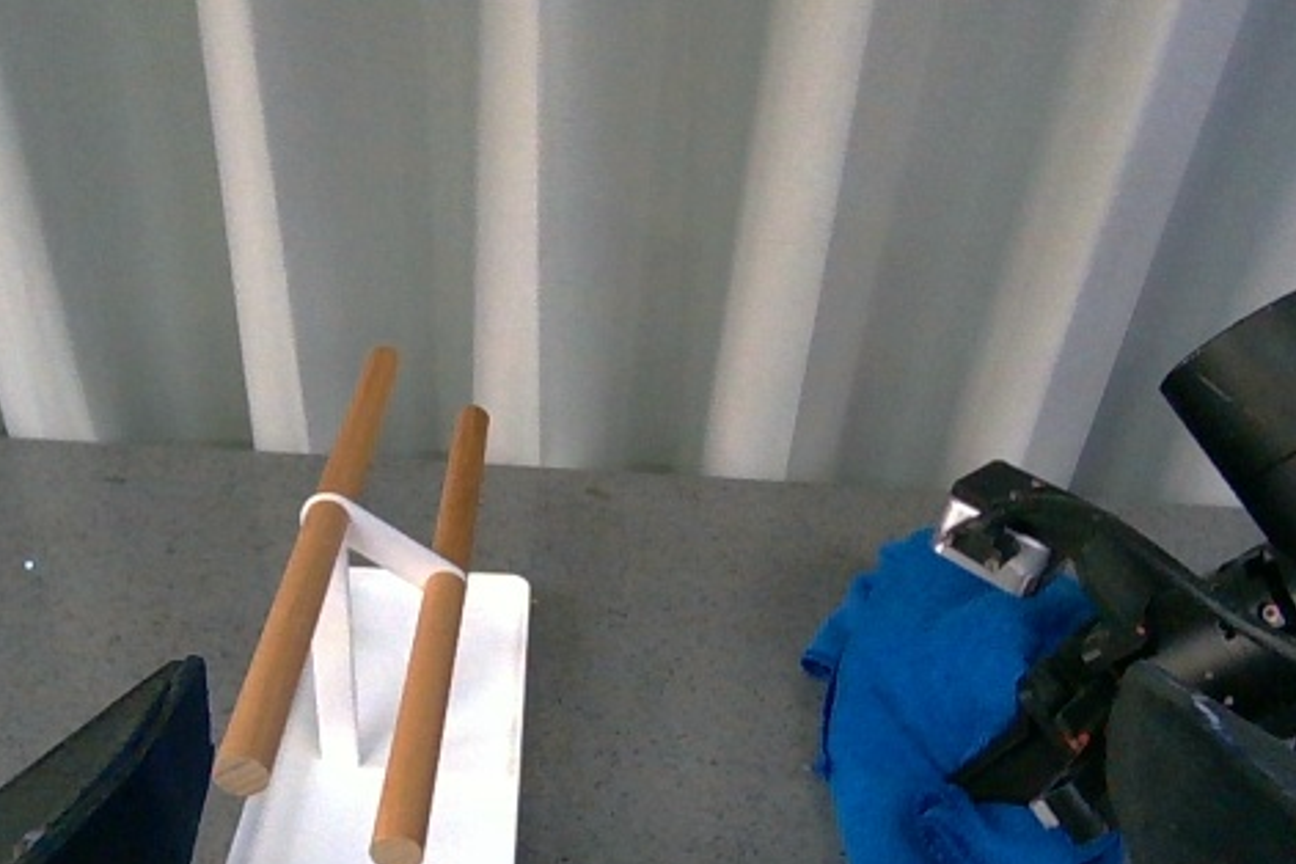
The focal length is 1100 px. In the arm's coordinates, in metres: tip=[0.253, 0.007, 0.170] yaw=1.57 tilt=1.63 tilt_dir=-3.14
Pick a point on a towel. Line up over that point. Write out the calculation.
Towel: pixel (925, 650)
Going straight down, the gripper lands: below the picture
Gap right in the picture ≈ 0.146 m
Gap up in the picture ≈ 0.279 m
Picture right, in the arm's axes = (cos(yaw), sin(yaw)) = (cos(1.57), sin(1.57)) = (0.001, 1.000)
Picture up, in the arm's axes = (-sin(yaw), cos(yaw)) = (-1.000, 0.001)
Move = gap right · picture right + gap up · picture up = 0.146 · (0.001, 1.000) + 0.279 · (-1.000, 0.001) = (-0.279, 0.146) m
New position = tip + move = (0.253, 0.007) + (-0.279, 0.146) = (-0.026, 0.153) m
Length of the move = √((-0.279)² + 0.146²) = 0.315 m
Lined up to begin with (within 0.02 m)? 0.315 ≥ 0.02, so no
